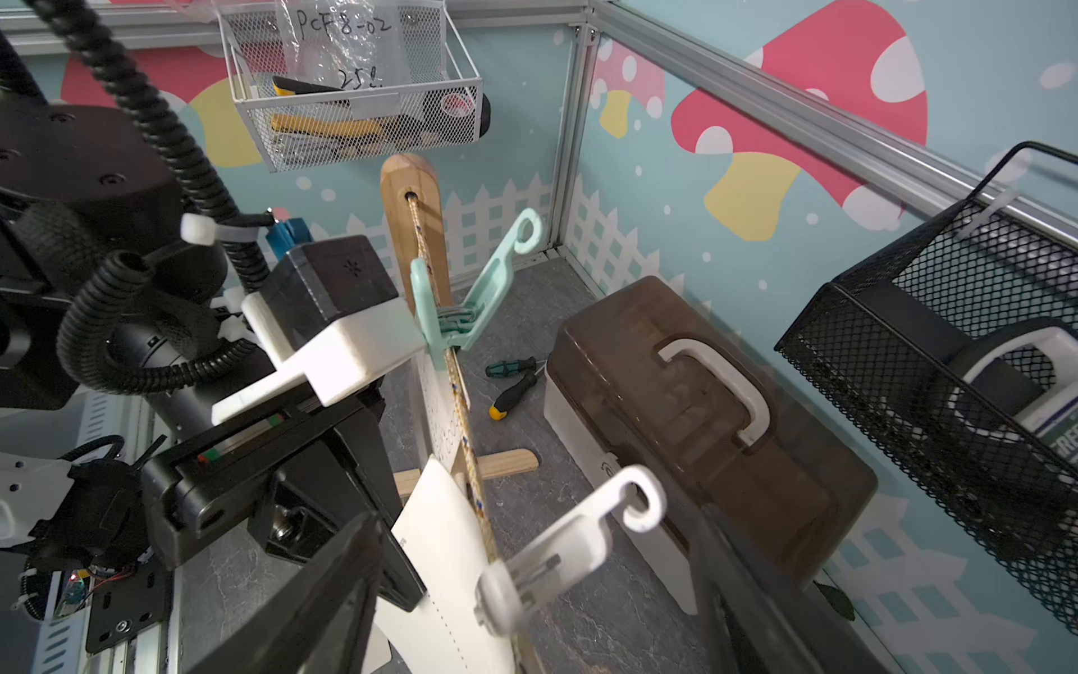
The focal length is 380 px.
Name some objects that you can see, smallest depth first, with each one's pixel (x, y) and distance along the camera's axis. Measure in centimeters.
- wooden stand: [402, 175], 18.0 cm
- brown plastic toolbox: [657, 387], 40.5 cm
- clear plastic bag: [351, 45], 41.6 cm
- white mesh basket: [441, 105], 44.6 cm
- screwdriver: [512, 396], 60.5 cm
- screwdriver: [504, 369], 63.6 cm

